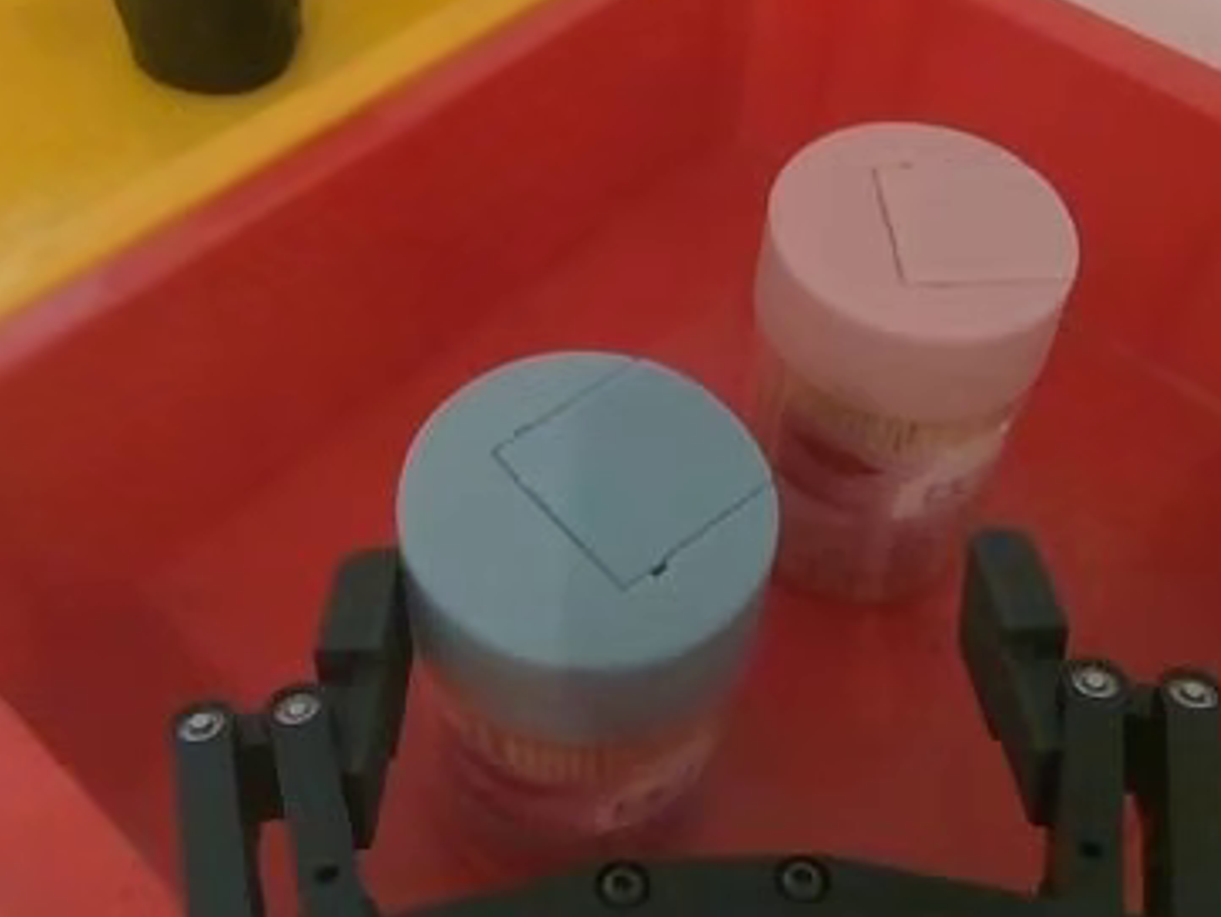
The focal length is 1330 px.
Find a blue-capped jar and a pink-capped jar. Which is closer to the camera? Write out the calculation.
Blue-capped jar: at (580, 560), depth ≈ 16.6 cm
Pink-capped jar: at (914, 343), depth ≈ 19.9 cm
Depths: 16.6 < 19.9
Answer: blue-capped jar
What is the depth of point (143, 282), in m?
0.22
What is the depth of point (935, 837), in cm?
22.8
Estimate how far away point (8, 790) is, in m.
0.16
